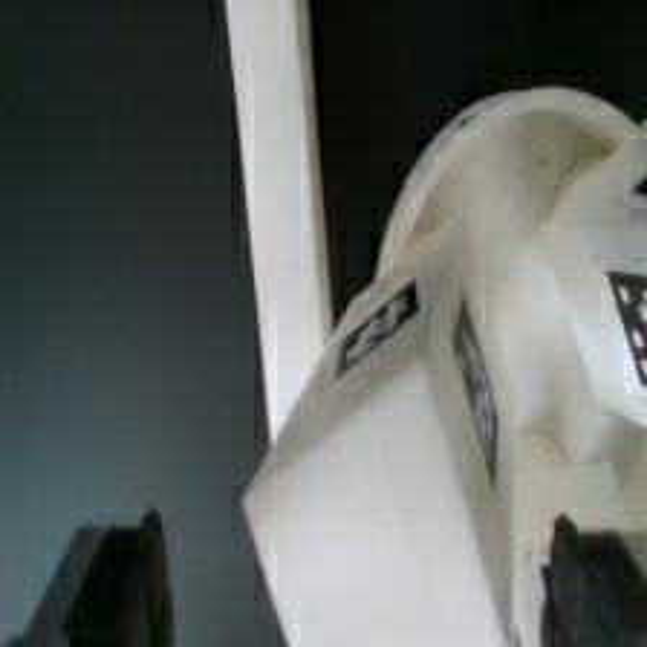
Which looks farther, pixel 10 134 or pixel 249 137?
pixel 10 134

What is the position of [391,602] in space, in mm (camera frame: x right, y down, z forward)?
(11, 28, 80)

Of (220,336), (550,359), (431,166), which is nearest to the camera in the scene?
(431,166)

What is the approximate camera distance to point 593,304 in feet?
0.41

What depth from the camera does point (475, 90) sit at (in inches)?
6.23

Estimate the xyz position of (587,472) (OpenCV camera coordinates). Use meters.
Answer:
(0.081, 0.027, 0.144)

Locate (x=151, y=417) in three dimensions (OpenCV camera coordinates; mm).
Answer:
(-73, 23, 189)

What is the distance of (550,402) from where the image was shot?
0.16m

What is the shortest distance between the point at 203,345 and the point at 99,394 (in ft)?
0.15

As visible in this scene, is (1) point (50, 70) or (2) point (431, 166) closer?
(2) point (431, 166)

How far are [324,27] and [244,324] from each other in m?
0.07

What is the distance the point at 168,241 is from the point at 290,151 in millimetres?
65

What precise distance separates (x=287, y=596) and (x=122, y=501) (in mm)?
140

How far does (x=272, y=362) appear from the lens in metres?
0.15

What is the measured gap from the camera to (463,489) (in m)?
0.08

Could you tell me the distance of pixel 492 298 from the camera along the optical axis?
159mm

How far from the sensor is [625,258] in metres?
0.11

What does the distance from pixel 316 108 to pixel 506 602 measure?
0.11 m

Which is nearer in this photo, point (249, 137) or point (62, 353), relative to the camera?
point (249, 137)

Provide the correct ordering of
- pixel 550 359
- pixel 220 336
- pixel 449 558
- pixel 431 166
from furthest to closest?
pixel 220 336
pixel 550 359
pixel 431 166
pixel 449 558

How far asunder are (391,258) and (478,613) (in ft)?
0.26

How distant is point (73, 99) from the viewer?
0.17 meters

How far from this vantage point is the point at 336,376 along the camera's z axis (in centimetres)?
9.7
